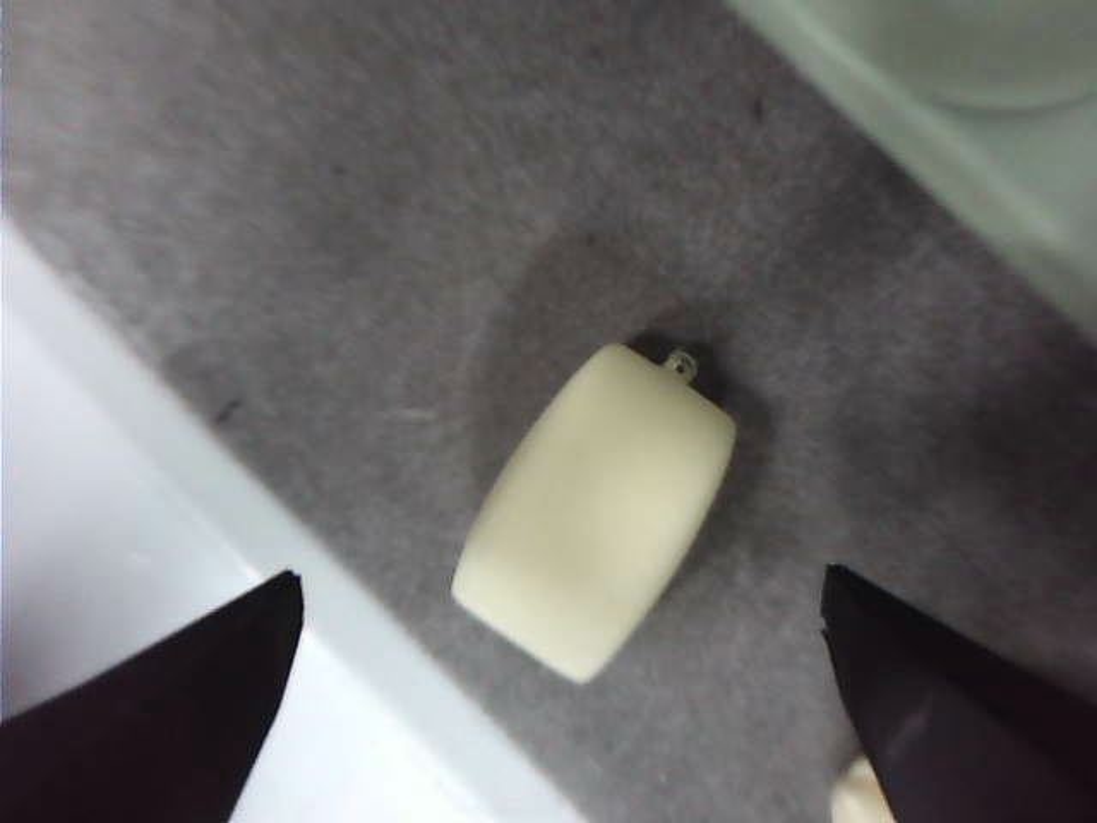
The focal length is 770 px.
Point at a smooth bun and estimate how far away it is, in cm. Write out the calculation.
Position in the image: (599, 508)
Endpoints: (509, 640), (696, 360)
Span in pixels = √((696 − 509)² + (640 − 360)²) = 337 px
Real span ≈ 6.9 cm
Depth = focal length × real span ÷ span in pixels = 770 × 6.9 ÷ 337 = 15.8 cm
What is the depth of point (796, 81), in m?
0.153
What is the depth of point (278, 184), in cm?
18.1
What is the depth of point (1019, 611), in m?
0.156
